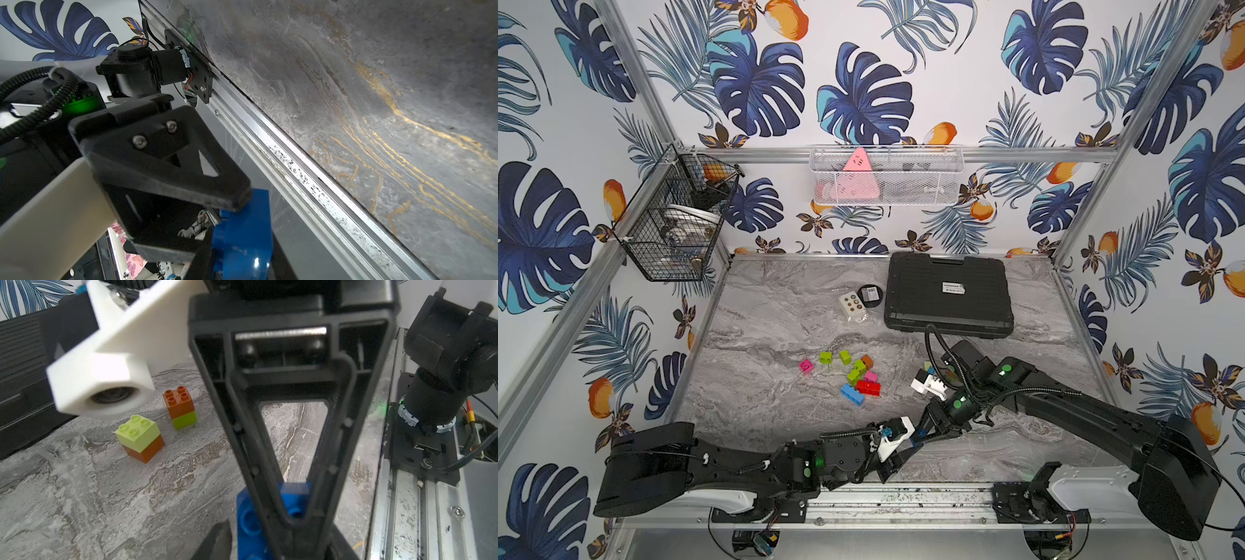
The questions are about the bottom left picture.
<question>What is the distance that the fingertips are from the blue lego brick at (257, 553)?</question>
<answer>1 centimeter</answer>
